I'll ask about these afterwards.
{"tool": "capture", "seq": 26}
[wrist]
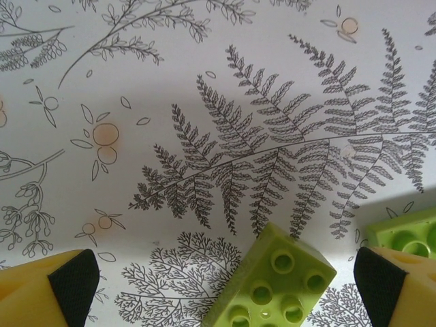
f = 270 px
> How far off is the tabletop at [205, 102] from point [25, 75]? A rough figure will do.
about 3 in
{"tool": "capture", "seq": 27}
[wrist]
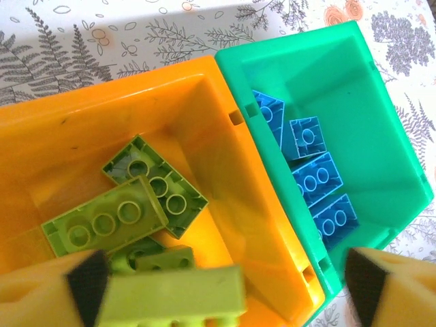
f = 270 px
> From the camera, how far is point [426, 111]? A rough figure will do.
about 13 in
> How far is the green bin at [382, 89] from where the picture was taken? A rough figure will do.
about 7 in
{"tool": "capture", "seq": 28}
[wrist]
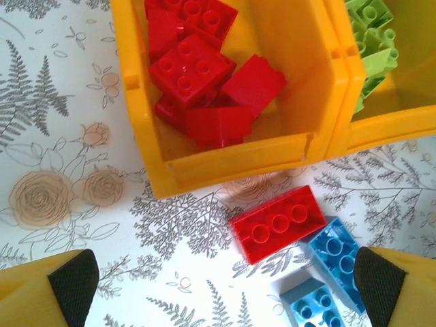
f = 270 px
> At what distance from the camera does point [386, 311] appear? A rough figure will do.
about 3 in
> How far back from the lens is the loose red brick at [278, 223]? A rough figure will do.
about 7 in
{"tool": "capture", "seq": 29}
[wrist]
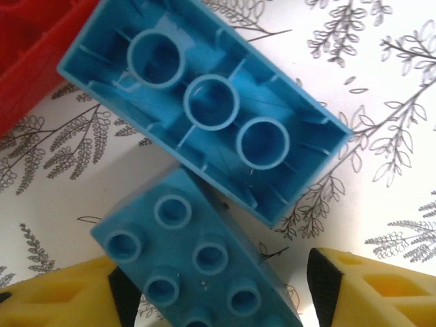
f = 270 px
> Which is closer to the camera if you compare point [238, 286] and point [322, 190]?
point [238, 286]
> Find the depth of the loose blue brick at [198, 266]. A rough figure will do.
about 3 in
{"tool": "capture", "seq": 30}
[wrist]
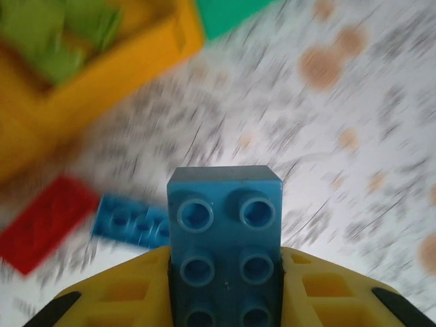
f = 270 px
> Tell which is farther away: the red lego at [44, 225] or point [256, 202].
the red lego at [44, 225]
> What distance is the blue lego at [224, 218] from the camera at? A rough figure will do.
about 3 in
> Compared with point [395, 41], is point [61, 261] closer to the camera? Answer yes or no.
yes
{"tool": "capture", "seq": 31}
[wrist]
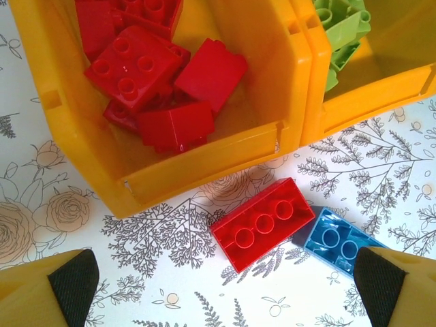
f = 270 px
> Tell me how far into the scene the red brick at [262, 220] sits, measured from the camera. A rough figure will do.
about 7 in
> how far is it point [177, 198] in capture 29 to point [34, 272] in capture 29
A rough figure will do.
about 3 in
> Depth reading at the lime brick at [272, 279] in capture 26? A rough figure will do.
about 5 in
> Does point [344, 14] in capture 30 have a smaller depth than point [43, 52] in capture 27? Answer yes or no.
no
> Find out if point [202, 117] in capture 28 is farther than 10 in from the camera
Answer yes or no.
no
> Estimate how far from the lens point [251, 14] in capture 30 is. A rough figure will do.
about 8 in
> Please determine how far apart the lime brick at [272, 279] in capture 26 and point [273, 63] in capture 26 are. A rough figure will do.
about 4 in
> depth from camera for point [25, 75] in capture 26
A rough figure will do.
about 5 in
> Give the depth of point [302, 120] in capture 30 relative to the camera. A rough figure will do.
about 9 in
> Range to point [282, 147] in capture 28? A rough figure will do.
about 7 in
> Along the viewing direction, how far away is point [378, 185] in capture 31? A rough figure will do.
about 8 in
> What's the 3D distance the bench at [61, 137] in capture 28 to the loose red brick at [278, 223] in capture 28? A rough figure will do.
about 7 in
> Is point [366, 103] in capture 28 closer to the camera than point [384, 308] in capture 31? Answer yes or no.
no
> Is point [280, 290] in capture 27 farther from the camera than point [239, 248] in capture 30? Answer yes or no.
yes
